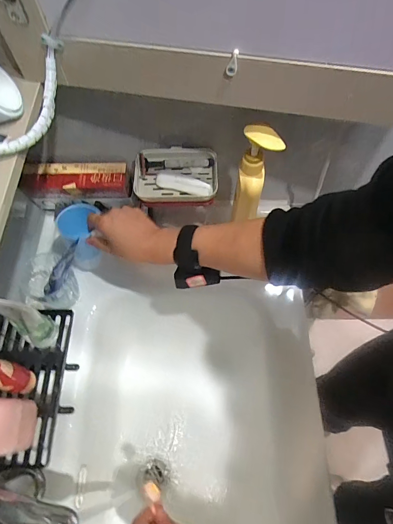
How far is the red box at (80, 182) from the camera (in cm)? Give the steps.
Opposite edges: (20, 181), (128, 180)
Actual size ~ 19.3 cm
Apparent size = sqrt((128 - 20)**2 + (181 - 180)**2) = 108 px
Focal length ~ 330 px
Distance from the camera = focal length * actual size / apparent size = 330 * 19.3 / 108 = 59.0 cm
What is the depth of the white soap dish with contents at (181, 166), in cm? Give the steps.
Opposite edges: (132, 176), (217, 176)
Actual size ~ 14.2 cm
Apparent size = 217 - 132 = 85 px
Distance from the camera = focal length * actual size / apparent size = 330 * 14.2 / 85 = 55.1 cm
